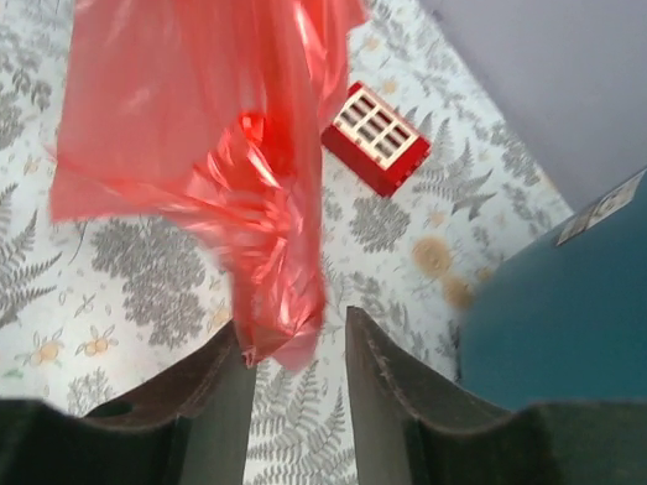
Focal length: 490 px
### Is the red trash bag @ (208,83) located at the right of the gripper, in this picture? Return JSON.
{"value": false}

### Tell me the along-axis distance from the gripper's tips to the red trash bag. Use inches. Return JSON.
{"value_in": 0.6}

